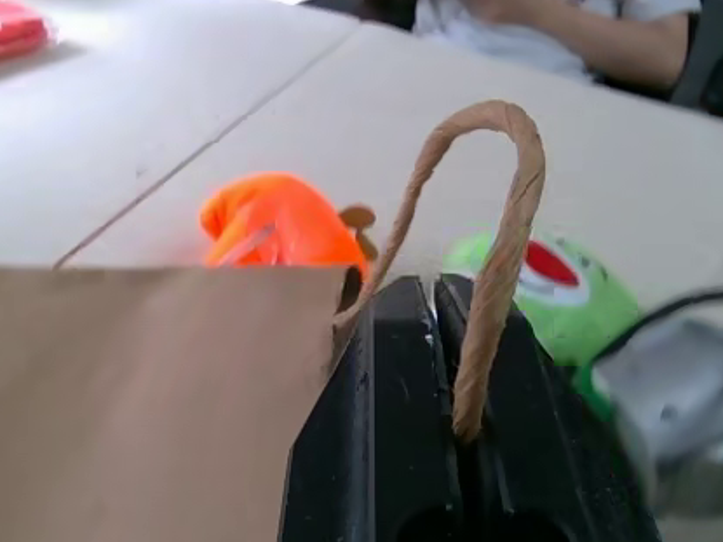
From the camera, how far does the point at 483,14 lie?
0.993 metres

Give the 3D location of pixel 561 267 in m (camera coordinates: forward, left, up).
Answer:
(0.328, -0.095, 0.002)

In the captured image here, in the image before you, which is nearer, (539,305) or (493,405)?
(493,405)

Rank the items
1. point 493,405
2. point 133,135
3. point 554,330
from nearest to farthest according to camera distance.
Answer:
point 493,405, point 554,330, point 133,135

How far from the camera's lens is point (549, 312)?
1.025 ft

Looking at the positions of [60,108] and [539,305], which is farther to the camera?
[60,108]

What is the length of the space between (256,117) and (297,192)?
17.1 cm

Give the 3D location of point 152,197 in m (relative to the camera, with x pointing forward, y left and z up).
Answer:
(0.397, 0.121, 0.042)

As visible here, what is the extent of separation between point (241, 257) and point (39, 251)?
11.1cm

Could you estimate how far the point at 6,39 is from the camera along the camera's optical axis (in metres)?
0.502

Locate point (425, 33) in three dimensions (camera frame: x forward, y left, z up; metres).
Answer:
(1.030, -0.096, 0.357)

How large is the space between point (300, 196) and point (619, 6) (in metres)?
0.912

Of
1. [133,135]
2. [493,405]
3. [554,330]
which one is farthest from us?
[133,135]

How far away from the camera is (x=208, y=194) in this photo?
409mm

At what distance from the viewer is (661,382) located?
9.49 inches

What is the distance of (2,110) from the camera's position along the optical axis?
450 millimetres

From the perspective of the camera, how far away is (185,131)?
18.26 inches

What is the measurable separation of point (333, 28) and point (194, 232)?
0.379 metres

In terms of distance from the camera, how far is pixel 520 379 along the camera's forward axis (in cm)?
6.6

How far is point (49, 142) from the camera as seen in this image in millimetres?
428

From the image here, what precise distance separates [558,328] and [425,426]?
0.265 meters

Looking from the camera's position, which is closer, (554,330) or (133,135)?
(554,330)
